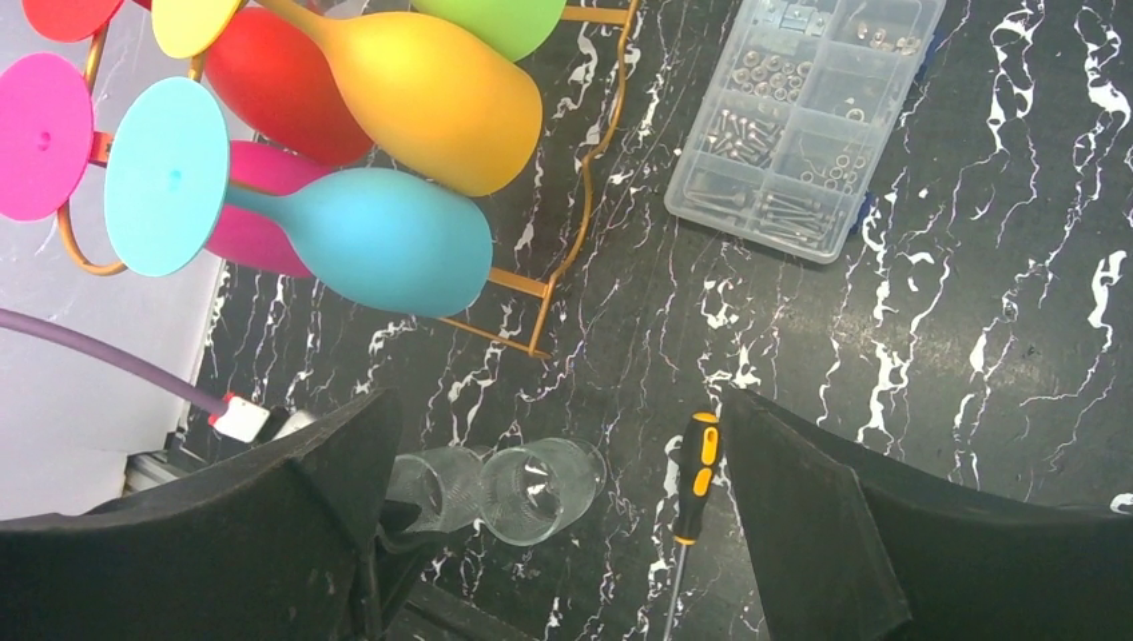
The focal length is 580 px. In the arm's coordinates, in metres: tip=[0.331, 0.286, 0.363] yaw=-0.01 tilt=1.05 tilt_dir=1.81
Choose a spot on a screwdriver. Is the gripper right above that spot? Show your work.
Screwdriver: at (698, 464)
Where the gripper would land: (721, 394)
Gap right in the picture ~ -0.015 m
Gap up in the picture ~ -0.052 m
Picture right, in the arm's axes = (cos(yaw), sin(yaw)) = (cos(-0.01), sin(-0.01)) = (1.000, -0.010)
Picture up, in the arm's axes = (-sin(yaw), cos(yaw)) = (0.010, 1.000)
Move = gap right * picture right + gap up * picture up = -0.015 * (1.000, -0.010) + (-0.052) * (0.010, 1.000) = (-0.016, -0.052) m
Goal = tip + move = (0.331, 0.286) + (-0.016, -0.052) = (0.315, 0.234) m
Distance to move = sqrt((-0.016)**2 + (-0.052)**2) = 0.054 m
Lined up (within 0.02 m)? 0.054 >= 0.02, so no
